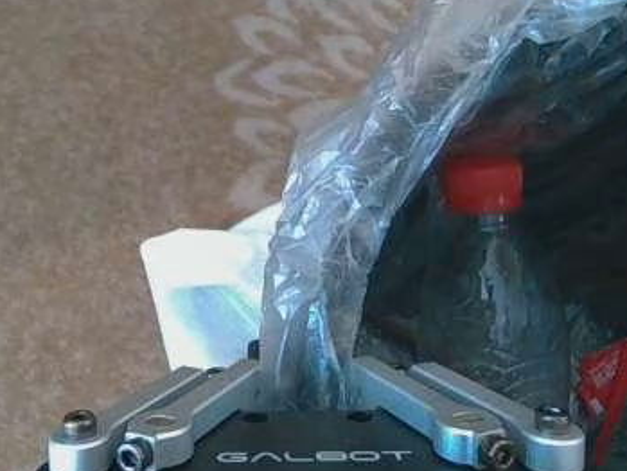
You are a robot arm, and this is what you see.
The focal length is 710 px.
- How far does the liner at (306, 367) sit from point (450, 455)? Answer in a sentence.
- The vector from point (450, 455) to the liner at (306, 367) has a length of 4.6 centimeters.
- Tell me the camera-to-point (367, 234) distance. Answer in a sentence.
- The camera is separated from point (367, 234) by 17.0 centimeters.
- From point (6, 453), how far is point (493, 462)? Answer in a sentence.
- The estimated distance from point (493, 462) to point (6, 453) is 37.3 centimeters.
